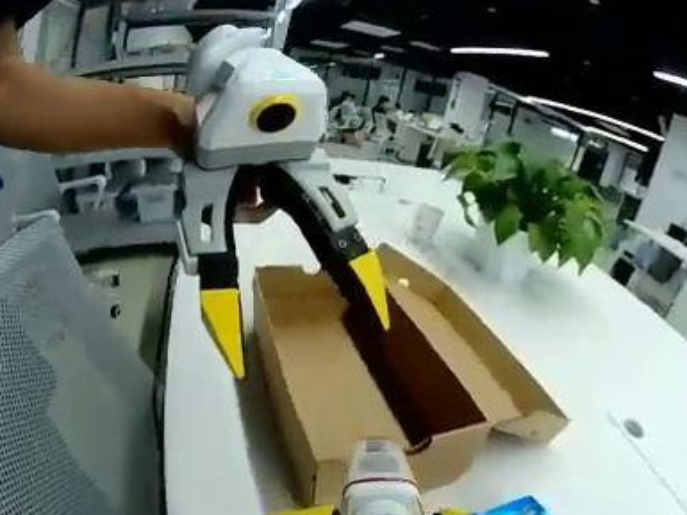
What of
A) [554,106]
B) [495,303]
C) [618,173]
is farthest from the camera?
[554,106]

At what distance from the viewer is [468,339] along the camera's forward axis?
504 millimetres

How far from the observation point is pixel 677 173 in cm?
369.8

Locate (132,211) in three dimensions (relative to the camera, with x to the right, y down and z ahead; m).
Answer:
(-1.469, -0.389, 2.352)

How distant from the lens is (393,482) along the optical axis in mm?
108

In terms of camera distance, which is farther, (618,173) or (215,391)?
(618,173)

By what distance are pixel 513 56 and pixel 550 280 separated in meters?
5.819

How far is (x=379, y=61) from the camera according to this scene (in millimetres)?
6121

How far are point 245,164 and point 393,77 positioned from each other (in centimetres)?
684.6

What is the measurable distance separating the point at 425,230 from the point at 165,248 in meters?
2.081

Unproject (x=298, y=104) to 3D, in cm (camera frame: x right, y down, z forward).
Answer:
(-2.6, -8.6, 19.6)

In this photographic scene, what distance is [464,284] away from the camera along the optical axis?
716 mm

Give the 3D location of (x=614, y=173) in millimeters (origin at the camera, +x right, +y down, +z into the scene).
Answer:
(4250, -1604, 4880)

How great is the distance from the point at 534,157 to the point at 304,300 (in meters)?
0.481

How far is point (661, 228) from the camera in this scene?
3.918 m

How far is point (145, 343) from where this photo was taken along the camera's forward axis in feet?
4.974

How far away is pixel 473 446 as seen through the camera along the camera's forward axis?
27.6 centimetres

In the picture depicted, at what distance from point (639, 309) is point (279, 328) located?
0.966 meters

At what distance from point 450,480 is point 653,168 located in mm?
6078

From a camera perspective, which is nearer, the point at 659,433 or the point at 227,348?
the point at 227,348

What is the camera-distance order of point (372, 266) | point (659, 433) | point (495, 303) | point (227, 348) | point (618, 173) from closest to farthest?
1. point (227, 348)
2. point (372, 266)
3. point (659, 433)
4. point (495, 303)
5. point (618, 173)

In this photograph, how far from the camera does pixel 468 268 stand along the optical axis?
79.7 cm

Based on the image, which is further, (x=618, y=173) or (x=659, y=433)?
(x=618, y=173)
